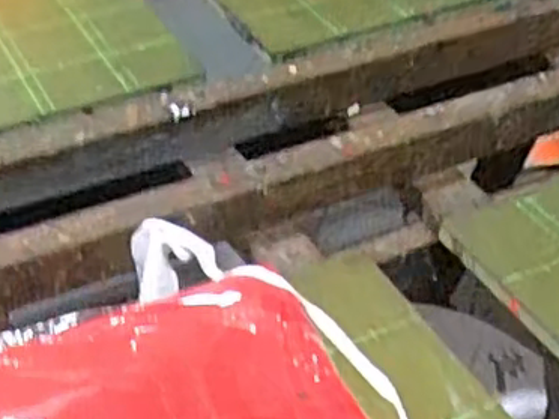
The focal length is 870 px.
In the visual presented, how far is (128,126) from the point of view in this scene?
876mm

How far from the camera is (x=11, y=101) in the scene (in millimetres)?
980

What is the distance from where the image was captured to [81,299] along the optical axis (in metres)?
0.803

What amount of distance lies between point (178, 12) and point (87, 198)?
394 mm

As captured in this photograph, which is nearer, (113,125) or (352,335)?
(352,335)

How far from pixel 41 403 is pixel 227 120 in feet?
1.287

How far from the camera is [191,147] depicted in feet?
2.996

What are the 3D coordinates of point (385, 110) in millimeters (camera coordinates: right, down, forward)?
(122, -115, 1043)

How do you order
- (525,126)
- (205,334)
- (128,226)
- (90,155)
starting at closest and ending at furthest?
(205,334) < (128,226) < (90,155) < (525,126)

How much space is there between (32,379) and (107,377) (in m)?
0.057

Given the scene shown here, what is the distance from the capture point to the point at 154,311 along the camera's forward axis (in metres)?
0.704

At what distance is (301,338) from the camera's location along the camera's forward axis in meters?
0.699

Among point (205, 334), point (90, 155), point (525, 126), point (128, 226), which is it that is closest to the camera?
point (205, 334)

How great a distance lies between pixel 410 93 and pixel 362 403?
0.488 metres

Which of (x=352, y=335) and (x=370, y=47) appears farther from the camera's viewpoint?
(x=370, y=47)

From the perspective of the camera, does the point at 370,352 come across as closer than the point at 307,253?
Yes

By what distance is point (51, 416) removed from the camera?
2.063 feet

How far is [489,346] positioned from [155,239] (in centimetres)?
94.1

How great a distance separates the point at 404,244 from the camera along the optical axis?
885mm

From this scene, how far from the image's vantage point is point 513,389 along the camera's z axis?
1529mm

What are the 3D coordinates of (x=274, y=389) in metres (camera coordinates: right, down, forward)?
(-0.005, 0.138, 0.662)

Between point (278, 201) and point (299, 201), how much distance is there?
0.086 ft

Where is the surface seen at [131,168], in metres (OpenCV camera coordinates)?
(-0.153, -0.041, 0.887)
